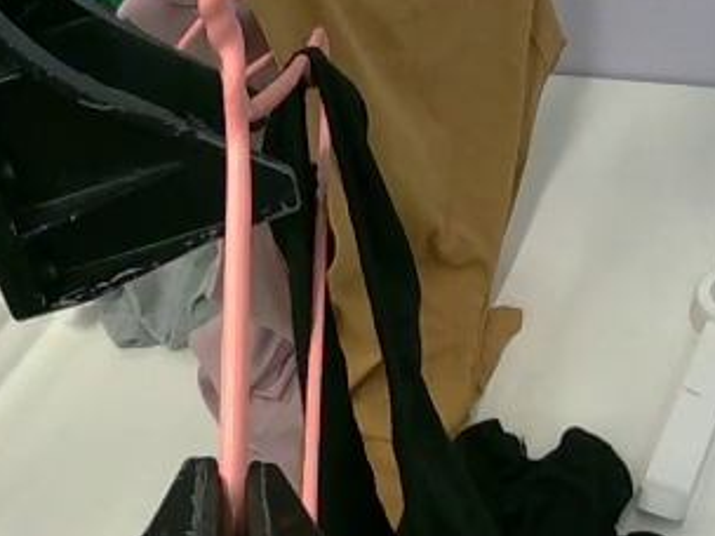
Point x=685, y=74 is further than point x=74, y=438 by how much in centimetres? Estimated 14.4 centimetres.
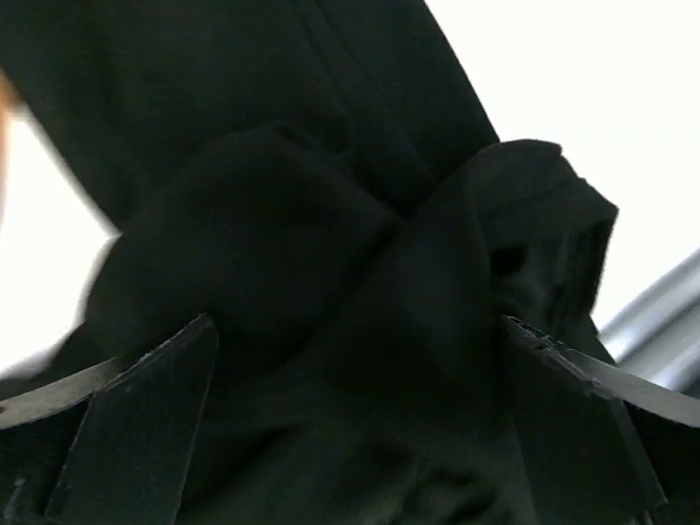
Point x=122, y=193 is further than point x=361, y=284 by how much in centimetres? Estimated 2.8 centimetres.
